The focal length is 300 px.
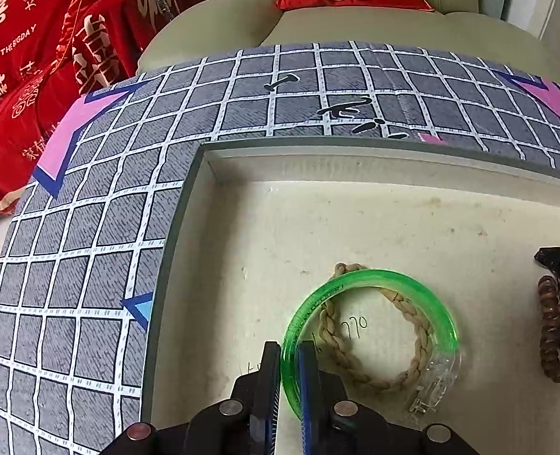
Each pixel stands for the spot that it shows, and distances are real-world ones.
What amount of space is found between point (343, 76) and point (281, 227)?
16.1 cm

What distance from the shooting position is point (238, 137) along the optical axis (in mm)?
202

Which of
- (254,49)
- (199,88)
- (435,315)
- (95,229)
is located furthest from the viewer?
(254,49)

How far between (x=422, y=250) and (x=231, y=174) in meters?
0.114

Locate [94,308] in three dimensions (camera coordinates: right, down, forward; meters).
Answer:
(-0.114, 0.045, 0.151)

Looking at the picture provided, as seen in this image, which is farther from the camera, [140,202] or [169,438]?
[140,202]

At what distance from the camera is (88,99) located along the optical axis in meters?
0.294

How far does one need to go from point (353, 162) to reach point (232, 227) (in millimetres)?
75

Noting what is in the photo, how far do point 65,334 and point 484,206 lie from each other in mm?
277

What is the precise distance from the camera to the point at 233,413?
0.068m

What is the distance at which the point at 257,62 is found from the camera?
26.4 cm

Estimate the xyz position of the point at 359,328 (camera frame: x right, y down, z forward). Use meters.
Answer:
(0.037, 0.046, 0.127)

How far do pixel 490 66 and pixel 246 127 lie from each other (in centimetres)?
29.6

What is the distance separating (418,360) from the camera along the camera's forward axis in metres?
0.113

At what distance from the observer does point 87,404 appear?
122 mm

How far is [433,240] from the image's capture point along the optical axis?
5.72 inches

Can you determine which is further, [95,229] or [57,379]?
[95,229]

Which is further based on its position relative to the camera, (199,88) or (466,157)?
(199,88)

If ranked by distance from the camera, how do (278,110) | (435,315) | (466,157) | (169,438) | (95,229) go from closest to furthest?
(169,438), (435,315), (466,157), (95,229), (278,110)

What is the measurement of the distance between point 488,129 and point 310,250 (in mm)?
186

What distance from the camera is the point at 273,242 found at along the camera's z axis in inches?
6.10

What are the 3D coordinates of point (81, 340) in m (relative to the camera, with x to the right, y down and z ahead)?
(-0.123, 0.063, 0.143)

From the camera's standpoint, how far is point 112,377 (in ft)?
0.425
